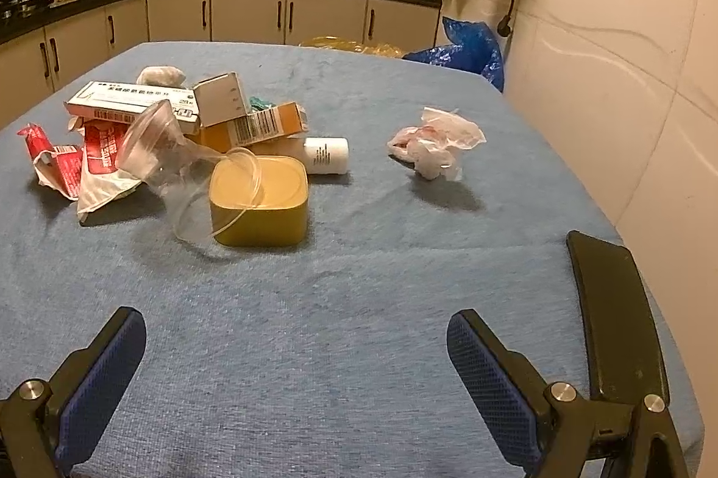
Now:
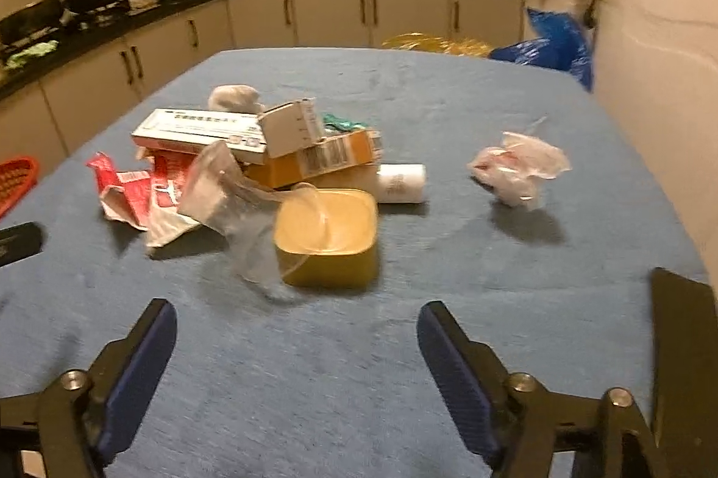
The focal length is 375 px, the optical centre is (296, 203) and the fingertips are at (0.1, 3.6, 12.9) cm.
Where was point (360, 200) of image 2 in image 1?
[290, 165]
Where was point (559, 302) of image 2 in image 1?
[483, 258]
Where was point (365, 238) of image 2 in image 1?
[298, 196]
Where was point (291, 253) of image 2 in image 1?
[228, 209]
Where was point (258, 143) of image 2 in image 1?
[190, 113]
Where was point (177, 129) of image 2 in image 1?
[112, 99]
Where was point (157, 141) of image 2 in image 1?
[92, 109]
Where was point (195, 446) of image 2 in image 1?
[145, 403]
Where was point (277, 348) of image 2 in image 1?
[218, 302]
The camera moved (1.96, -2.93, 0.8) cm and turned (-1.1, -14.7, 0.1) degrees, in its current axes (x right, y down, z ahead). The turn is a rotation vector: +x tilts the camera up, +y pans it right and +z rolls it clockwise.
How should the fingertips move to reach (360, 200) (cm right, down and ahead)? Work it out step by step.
Match in image 1: (290, 165)
Lens distortion: small
With the camera's turn undone = (290, 165) rotated by (1.1, 14.7, -0.1) degrees = (388, 156)
Disparity in y = 156 - 200 = -44 px
Pixels from centre = 156 - 203 = -47 px
Depth = (focal length * move down - pixels from centre * move ahead) / disparity = (375 * (-2.93) - (-47) * 0.8) / (-44) = (-1098.75 - (-37.6)) / (-44) = -1061.15 / (-44) = 24.1 cm
Right of the camera = (x - centre x) * depth / focal length = (360 - 296) * 24.1 / 375 = 4.1 cm
Down from the camera = (y - centre y) * depth / focal length = (200 - 203) * 24.1 / 375 = -0.2 cm
Offset = (right, down, depth) - fingertips = (4.1, -0.2, 24.1) - (0.1, 3.6, 12.9) = (4.0, -3.8, 11.2) cm
If I closed now, would that point be between the fingertips? no
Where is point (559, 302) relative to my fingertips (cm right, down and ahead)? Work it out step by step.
Match in image 1: (483, 258)
Lens distortion: too large to triangulate
Depth ~ 18.9 cm
Right of the camera ~ 16.8 cm
Down from the camera ~ 6.3 cm
Offset = (right, down, depth) - fingertips = (16.8, 6.3, 18.9) - (0.1, 3.6, 12.9) = (16.7, 2.7, 6.0) cm
If I closed now, would that point be between the fingertips? no
